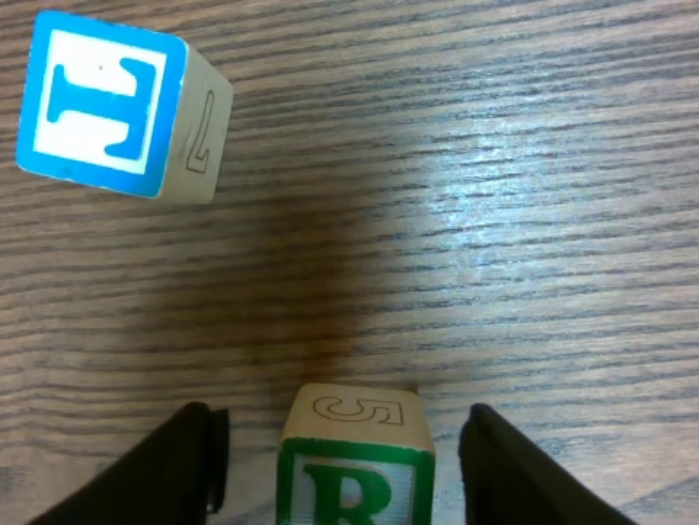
what depth is the spot at pixel <10, 248> at
4.7 in.
What's the distance from my viewpoint to the spot at pixel <290, 85>?
4.4 in.
Find the depth of the spot at pixel <239, 80>.
4.5 in.
Of the two, the spot at pixel <561, 152> and the spot at pixel <108, 63>, which one is farther back?
The spot at pixel <561, 152>.
Depth estimate for the spot at pixel <433, 124>, please.
4.4 in.
For the log: distance between the spot at pixel <561, 152> and the spot at pixel <239, 80>?
3.1 in.
